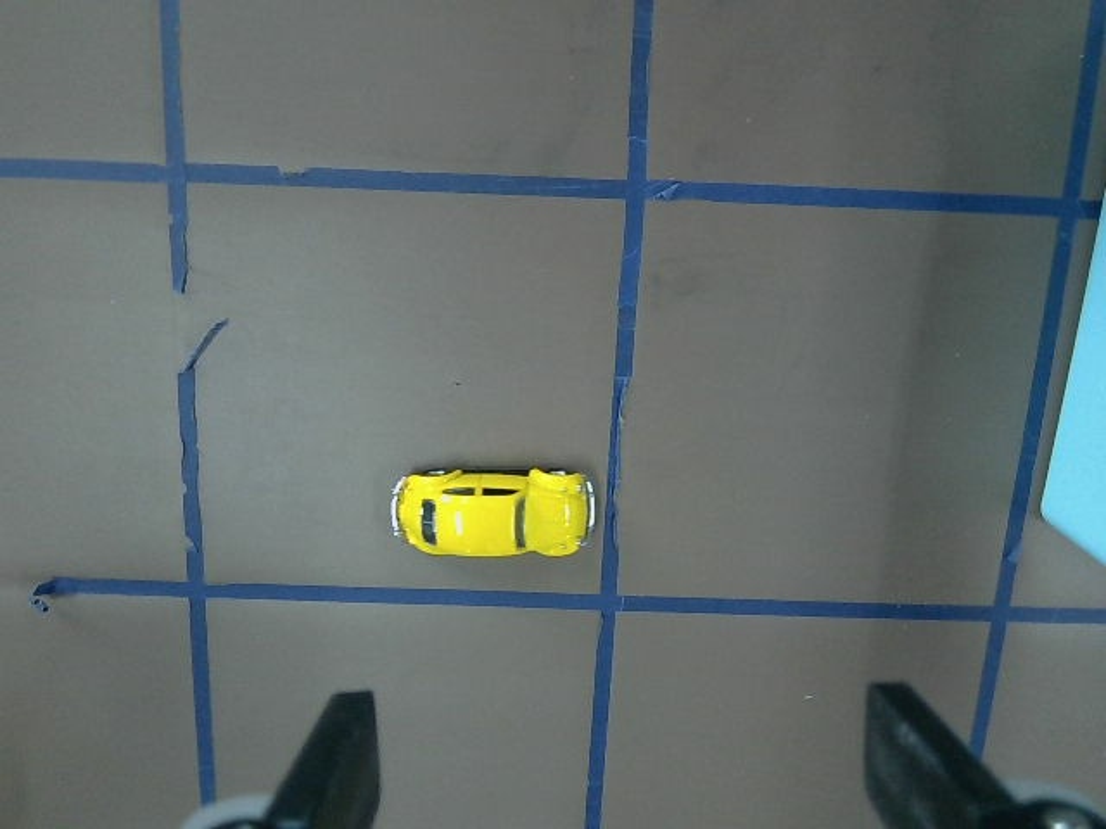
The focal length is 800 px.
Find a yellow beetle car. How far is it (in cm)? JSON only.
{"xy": [489, 513], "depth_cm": 42.9}
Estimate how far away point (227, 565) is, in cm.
47.3
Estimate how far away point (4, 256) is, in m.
0.434
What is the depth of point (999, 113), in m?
0.424
